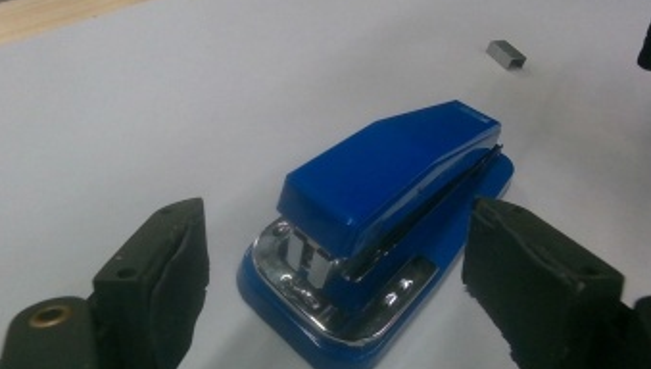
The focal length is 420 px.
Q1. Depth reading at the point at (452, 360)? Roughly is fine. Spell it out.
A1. fourteen centimetres

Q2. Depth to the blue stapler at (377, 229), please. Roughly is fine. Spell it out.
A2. eleven centimetres

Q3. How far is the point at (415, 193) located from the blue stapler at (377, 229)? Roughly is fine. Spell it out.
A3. two centimetres

